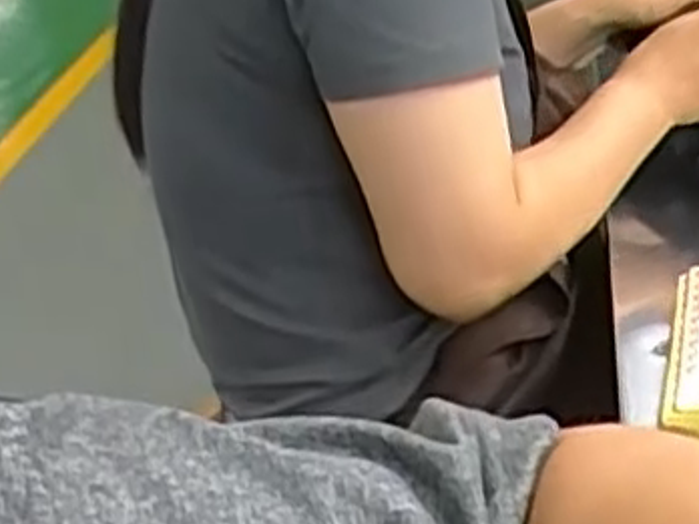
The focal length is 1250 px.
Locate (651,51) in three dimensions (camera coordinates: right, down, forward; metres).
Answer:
(0.238, -0.166, 0.980)

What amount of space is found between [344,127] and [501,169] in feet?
0.393

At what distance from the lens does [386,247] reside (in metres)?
0.791

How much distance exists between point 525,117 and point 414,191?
0.192 m

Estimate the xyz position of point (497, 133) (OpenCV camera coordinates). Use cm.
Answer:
(9.2, -8.0, 77.7)

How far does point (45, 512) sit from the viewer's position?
0.196 m

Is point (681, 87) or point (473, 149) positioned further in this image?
point (681, 87)

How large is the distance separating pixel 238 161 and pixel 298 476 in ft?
1.868

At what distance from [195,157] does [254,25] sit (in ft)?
0.495

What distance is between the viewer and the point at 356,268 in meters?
0.837

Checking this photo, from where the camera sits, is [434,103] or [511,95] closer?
[434,103]

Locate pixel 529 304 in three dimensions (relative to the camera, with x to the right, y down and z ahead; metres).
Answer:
(0.122, 0.029, 0.850)

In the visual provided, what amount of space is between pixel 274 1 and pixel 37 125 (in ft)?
7.550

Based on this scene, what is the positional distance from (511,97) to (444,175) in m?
0.161

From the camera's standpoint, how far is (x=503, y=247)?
2.615ft

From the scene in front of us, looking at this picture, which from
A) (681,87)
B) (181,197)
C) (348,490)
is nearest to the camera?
(348,490)

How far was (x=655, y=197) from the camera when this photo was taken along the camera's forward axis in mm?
1013

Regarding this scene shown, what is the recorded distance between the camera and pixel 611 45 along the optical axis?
1.115 meters

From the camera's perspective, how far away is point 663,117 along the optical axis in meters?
0.944

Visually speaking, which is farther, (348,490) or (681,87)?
(681,87)

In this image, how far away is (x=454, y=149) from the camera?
763mm

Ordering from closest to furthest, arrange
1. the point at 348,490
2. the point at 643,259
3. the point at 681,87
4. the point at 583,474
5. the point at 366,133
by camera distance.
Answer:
the point at 348,490
the point at 583,474
the point at 366,133
the point at 681,87
the point at 643,259

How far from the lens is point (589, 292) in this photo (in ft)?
3.092
